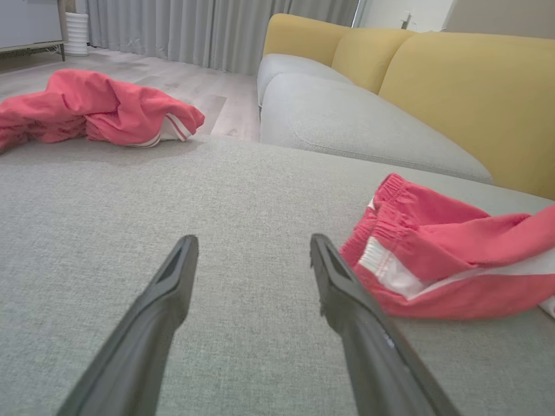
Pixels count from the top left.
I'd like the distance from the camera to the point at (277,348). 172 millimeters
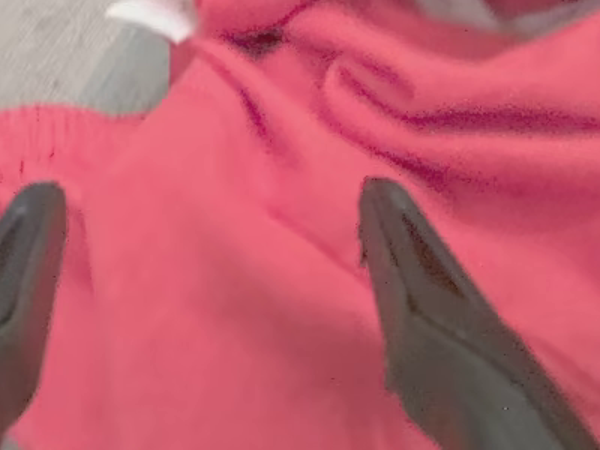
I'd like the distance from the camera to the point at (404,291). 86 millimeters
